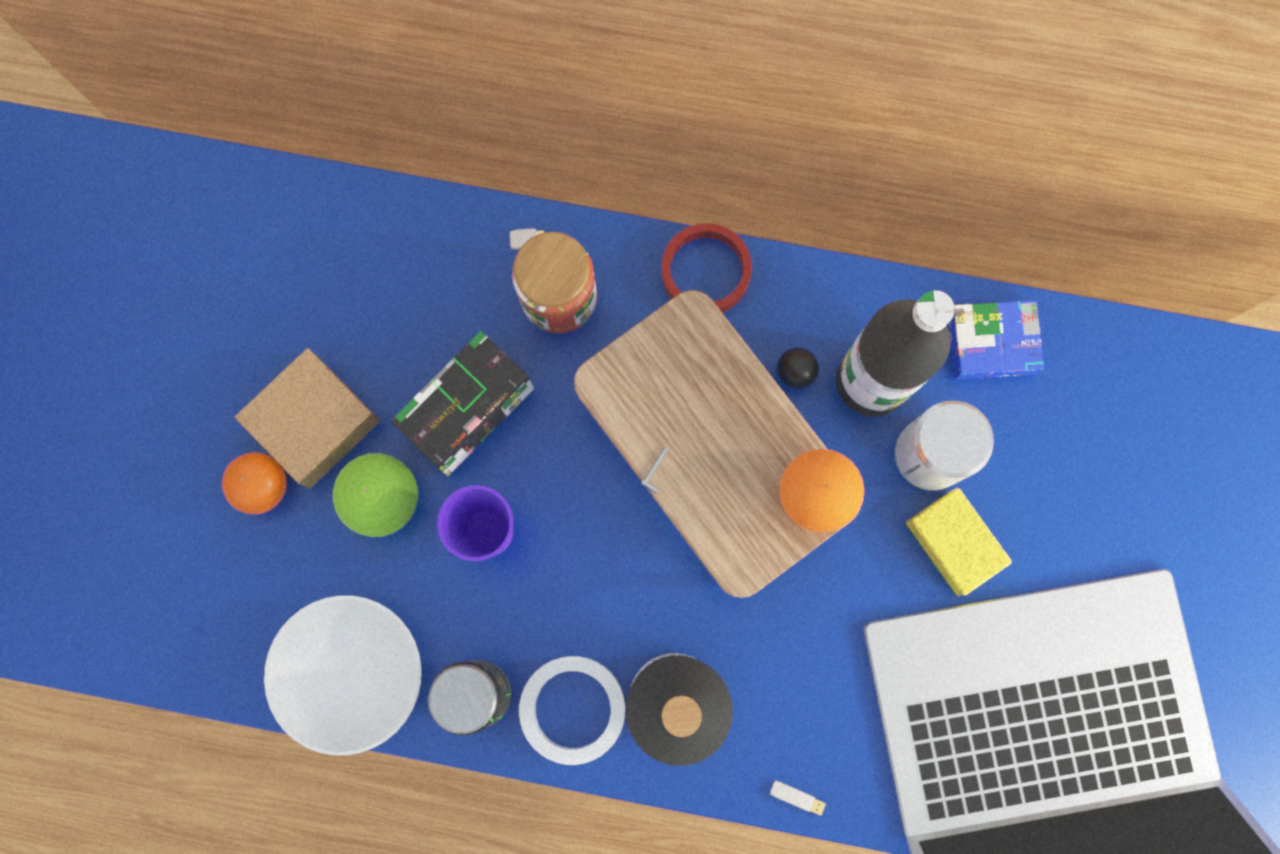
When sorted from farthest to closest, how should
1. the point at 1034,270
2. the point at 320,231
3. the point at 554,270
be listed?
the point at 1034,270
the point at 320,231
the point at 554,270

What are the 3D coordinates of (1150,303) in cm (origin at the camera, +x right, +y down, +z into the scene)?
(72.2, -17.5, 185.3)

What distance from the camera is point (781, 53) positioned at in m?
1.308

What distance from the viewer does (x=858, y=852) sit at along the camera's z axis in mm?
2131

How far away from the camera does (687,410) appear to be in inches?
49.33

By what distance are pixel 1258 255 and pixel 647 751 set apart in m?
1.033

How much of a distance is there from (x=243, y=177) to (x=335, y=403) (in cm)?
28.3

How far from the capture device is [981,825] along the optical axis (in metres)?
1.268

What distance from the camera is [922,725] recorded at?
128.5 centimetres

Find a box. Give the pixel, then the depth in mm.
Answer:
[307,419], 1302 mm

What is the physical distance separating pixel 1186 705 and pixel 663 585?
0.527 metres

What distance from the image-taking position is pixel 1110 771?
1277 millimetres

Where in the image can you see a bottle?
(678, 709)

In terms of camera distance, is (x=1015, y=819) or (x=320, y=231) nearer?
(x=1015, y=819)

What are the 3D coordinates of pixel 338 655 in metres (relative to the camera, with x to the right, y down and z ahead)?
(-0.301, 0.228, 1.308)

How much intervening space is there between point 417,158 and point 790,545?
2.953 feet

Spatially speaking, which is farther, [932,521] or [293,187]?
[293,187]

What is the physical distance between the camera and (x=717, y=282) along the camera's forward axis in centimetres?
137.0

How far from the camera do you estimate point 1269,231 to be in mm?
1518
